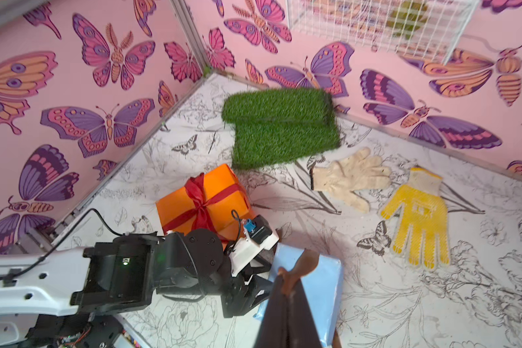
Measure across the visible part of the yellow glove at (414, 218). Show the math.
True size ~ 22.8 cm
Edges: (412, 167), (416, 266)
Size in the image = sqrt((416 - 412)**2 + (266 - 167)**2) = 99 px
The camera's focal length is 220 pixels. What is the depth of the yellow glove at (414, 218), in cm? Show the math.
Distance = focal length * true size / size in the image = 220 * 22.8 / 99 = 50.7 cm
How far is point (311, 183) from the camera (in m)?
0.605
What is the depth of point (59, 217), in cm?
67.3
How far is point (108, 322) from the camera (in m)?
0.485
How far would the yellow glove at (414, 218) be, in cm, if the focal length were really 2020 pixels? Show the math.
Distance = focal length * true size / size in the image = 2020 * 22.8 / 99 = 465.2 cm
